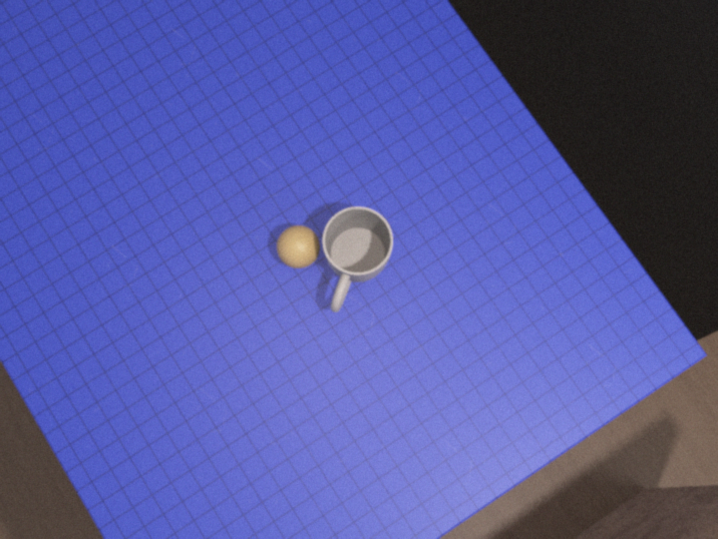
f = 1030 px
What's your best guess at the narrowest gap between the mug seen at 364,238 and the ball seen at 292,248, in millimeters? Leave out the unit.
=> 6
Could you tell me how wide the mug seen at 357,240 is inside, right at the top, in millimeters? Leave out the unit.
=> 70
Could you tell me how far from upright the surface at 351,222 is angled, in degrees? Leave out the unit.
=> 6
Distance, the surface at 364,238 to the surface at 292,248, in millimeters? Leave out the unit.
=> 90
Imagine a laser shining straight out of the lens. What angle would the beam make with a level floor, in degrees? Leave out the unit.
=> 77
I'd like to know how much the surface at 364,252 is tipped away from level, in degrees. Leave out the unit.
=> 0
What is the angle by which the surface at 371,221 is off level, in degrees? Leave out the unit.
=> 86
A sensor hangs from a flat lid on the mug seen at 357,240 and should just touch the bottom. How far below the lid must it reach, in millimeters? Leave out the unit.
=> 60
